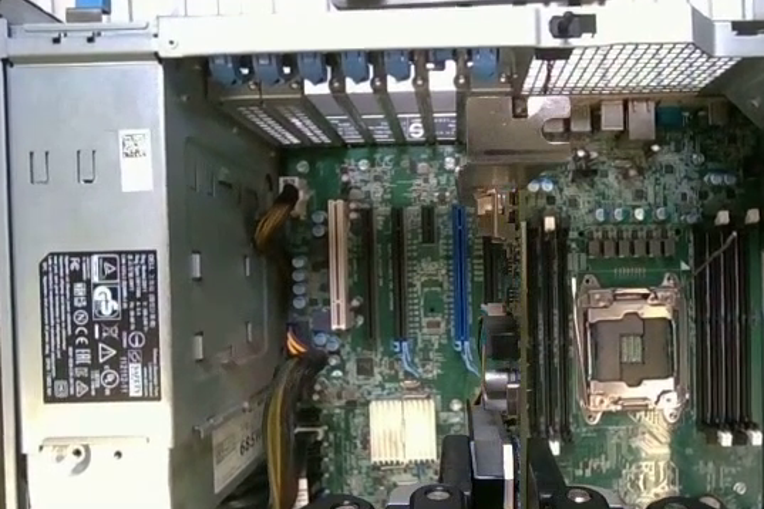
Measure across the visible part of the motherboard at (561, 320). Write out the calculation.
True span ≈ 31.0 cm
Edges: (298, 335), (756, 310)
Span in pixels = sqrt((756 - 298)^2 + (335 - 310)^2) = 459 px
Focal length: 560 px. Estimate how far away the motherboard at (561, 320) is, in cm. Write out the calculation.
Distance = focal length * true span / span in pixels = 560 * 31.0 / 459 = 37.8 cm
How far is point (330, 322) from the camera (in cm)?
37.7
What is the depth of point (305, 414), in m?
0.382
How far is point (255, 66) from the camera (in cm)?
25.9
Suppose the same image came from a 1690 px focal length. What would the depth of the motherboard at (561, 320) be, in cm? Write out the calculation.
Distance = focal length * true span / span in pixels = 1690 * 31.0 / 459 = 114.1 cm
